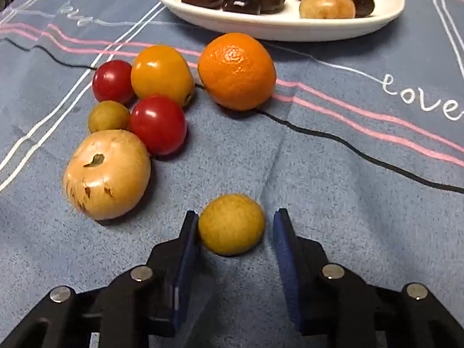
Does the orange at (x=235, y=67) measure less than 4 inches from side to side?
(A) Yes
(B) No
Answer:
A
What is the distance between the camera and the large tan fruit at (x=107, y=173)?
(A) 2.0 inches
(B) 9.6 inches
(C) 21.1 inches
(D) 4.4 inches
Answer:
D
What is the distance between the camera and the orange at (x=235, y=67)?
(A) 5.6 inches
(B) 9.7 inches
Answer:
A
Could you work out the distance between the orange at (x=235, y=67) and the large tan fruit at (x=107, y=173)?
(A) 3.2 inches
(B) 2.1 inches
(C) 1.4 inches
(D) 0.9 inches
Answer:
A
